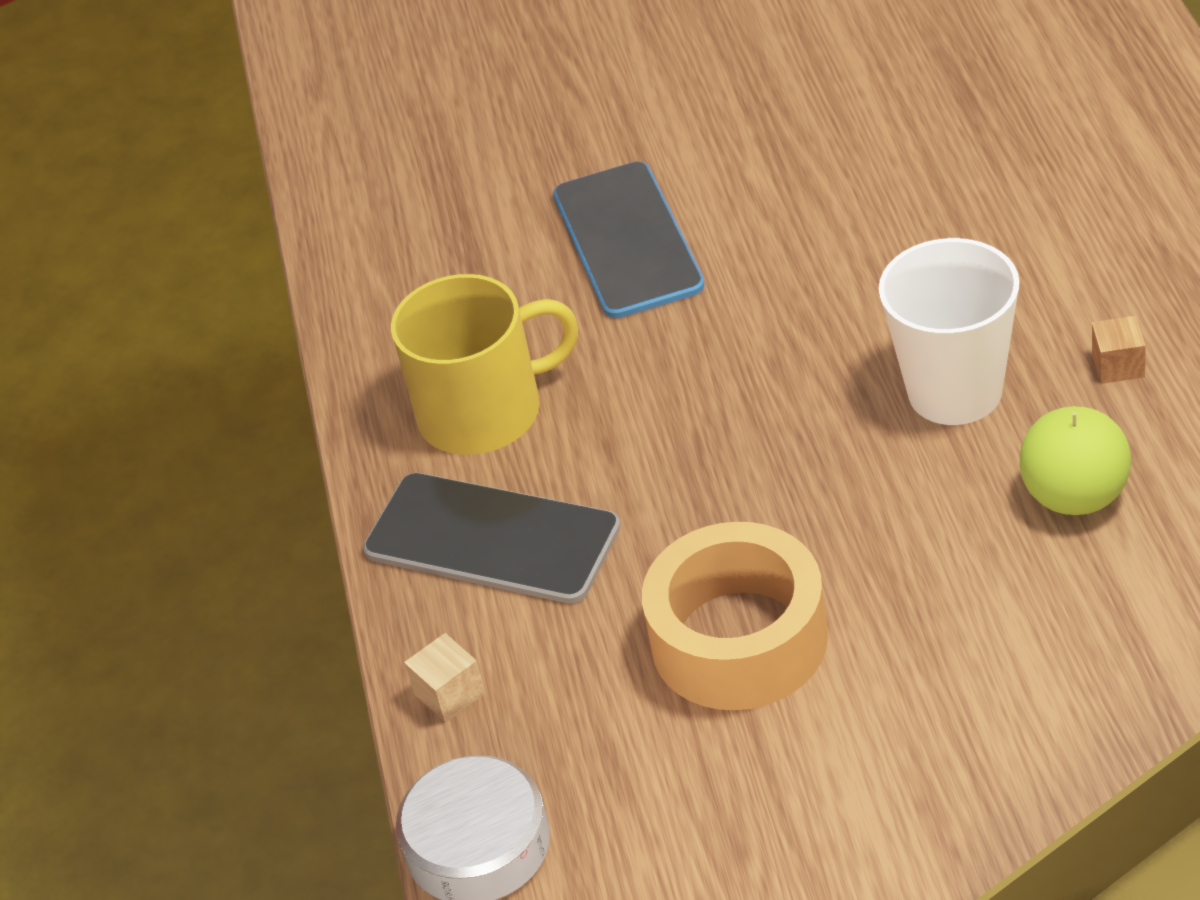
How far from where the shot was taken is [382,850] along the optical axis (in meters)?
2.607

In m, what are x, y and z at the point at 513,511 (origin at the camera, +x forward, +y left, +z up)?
(1.625, 0.056, -0.040)

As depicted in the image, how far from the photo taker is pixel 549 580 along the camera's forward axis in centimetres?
157.9

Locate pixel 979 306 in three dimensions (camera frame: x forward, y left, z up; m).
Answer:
(1.636, -0.248, 0.094)

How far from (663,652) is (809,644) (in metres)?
0.087

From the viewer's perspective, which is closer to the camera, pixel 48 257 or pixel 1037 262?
pixel 1037 262

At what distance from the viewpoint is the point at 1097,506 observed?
1539 mm

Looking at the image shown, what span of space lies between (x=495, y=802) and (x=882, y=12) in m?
0.800

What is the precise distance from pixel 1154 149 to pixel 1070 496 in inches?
14.76

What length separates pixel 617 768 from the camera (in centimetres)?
147.9

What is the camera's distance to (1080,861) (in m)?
1.334

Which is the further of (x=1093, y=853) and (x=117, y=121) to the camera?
(x=117, y=121)

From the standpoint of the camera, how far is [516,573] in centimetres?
158.7

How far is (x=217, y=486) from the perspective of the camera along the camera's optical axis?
301.6 centimetres

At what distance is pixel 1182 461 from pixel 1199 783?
0.278m

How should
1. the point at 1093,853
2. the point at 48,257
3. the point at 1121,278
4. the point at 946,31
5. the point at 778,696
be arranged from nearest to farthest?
the point at 1093,853
the point at 778,696
the point at 1121,278
the point at 946,31
the point at 48,257

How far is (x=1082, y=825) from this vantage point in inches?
51.79
